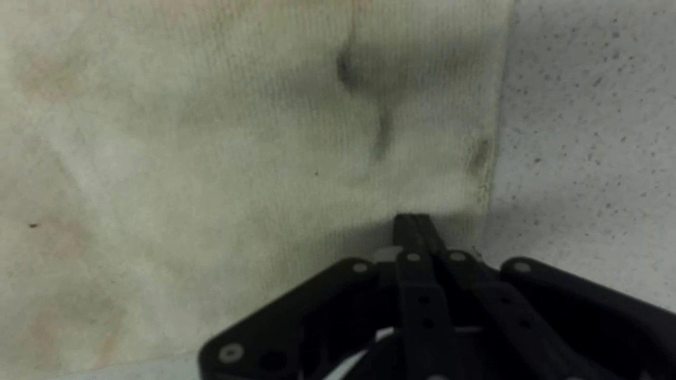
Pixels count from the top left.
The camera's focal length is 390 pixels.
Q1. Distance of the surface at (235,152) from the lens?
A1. 144 mm or so.

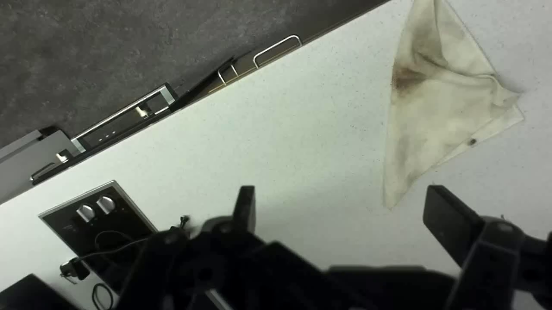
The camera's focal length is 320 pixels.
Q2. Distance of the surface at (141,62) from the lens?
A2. 1671 mm or so.

